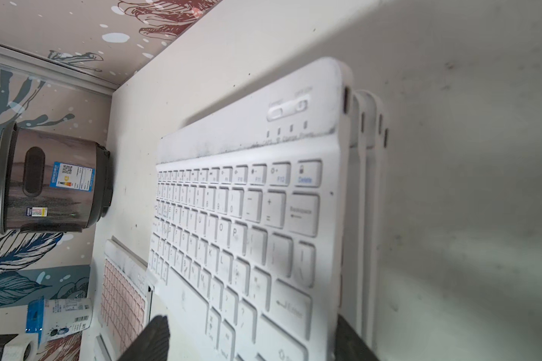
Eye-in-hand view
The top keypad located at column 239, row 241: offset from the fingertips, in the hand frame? Left 0.004 m; up 0.003 m; forward 0.043 m
